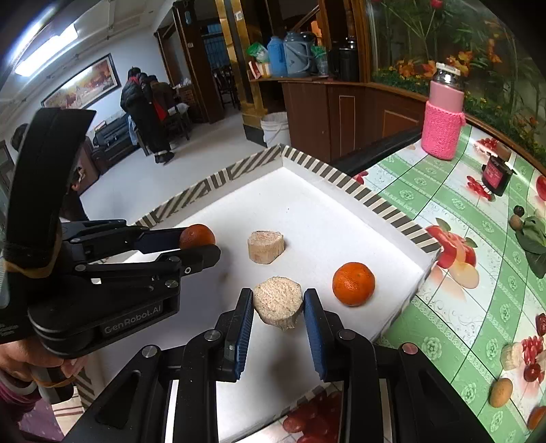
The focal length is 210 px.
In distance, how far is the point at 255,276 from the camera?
18.2cm

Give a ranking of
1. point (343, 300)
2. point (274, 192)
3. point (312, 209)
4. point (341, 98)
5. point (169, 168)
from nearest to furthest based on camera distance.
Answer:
point (343, 300) → point (312, 209) → point (274, 192) → point (341, 98) → point (169, 168)

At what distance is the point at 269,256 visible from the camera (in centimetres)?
18.2

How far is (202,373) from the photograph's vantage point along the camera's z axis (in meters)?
0.06

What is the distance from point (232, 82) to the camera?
314.2cm

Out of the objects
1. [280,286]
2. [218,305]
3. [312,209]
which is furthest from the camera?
[312,209]

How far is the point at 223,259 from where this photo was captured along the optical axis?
196 millimetres

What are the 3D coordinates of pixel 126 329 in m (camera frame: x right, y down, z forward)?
(-0.068, 0.040, 0.073)

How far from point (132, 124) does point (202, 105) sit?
3.882 feet

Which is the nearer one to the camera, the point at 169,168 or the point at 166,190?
the point at 166,190

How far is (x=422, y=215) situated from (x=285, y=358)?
22.1cm

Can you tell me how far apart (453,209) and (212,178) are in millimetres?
313

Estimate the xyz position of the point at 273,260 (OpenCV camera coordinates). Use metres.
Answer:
(-0.001, 0.015, 0.187)

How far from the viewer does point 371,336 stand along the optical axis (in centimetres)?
13.6

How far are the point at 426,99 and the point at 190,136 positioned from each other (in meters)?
3.10

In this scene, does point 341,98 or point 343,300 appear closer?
point 343,300

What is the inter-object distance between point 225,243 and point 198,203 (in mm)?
67

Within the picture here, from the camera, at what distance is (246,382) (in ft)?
0.42

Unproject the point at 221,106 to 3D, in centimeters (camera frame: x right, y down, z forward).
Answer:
(-90.9, -235.7, 300.6)

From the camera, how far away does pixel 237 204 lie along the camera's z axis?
0.24m

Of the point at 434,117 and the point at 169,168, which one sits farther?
the point at 169,168

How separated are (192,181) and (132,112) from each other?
136.1cm

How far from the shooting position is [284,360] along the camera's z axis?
0.443ft
